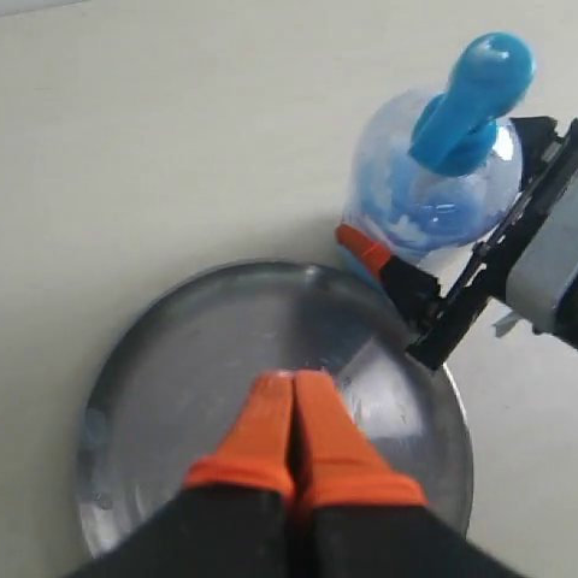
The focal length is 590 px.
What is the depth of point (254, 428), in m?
0.092
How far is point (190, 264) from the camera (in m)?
0.435
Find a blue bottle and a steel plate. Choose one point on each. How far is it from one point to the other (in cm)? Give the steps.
Blue bottle: at (436, 161), depth ~ 26.7 cm
Steel plate: at (175, 382), depth ~ 39.4 cm
Gap across the image ~ 18.9 cm
Depth gap = 39.4 - 26.7 = 12.7 cm
Total distance = sqrt(gap across the image**2 + depth gap**2) = sqrt(18.9**2 + 12.7**2) = 22.8 cm
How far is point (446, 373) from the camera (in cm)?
43.2
